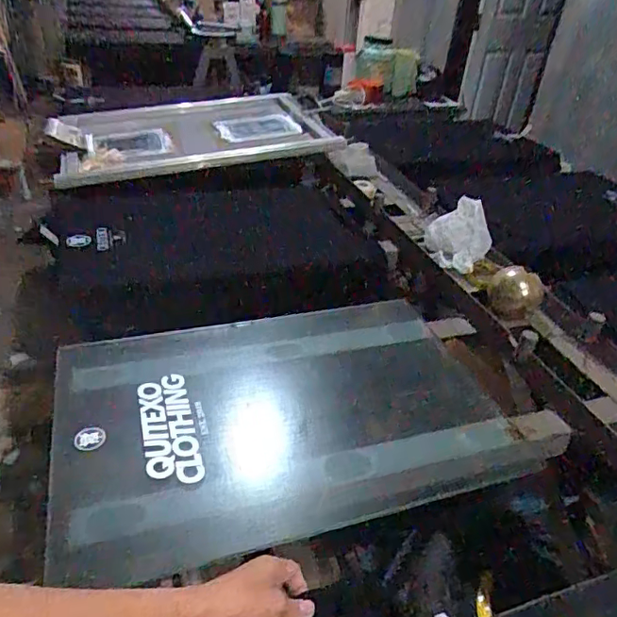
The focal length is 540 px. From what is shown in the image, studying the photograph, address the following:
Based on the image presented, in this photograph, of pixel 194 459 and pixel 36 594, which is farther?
pixel 194 459

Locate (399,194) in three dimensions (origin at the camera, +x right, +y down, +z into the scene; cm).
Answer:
(23.5, -29.4, 138.7)

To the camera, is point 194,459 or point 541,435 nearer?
point 194,459

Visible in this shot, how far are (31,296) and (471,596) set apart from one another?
63.2cm

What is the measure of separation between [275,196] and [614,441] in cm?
71.6

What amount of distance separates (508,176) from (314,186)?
405 mm

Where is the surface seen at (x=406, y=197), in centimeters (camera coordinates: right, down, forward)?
(25.3, -28.7, 139.1)

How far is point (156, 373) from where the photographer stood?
79.4 cm

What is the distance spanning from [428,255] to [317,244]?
266 mm

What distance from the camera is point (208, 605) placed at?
448mm

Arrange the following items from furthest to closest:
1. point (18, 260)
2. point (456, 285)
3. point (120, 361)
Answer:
point (456, 285) → point (120, 361) → point (18, 260)

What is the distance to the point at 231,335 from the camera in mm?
873

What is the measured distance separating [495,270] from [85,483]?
2.772ft

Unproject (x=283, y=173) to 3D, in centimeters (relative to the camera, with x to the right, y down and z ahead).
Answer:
(-4.8, -26.2, 103.9)

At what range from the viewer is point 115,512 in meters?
0.607

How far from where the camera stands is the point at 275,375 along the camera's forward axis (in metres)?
0.814

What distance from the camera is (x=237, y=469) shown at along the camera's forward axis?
0.667 meters

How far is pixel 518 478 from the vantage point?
71.5 centimetres

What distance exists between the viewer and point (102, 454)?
672 mm

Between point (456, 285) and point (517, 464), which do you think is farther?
point (456, 285)

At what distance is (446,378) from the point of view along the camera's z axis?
848 mm

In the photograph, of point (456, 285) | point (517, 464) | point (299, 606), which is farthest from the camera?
point (456, 285)

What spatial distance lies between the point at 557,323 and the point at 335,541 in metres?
0.640
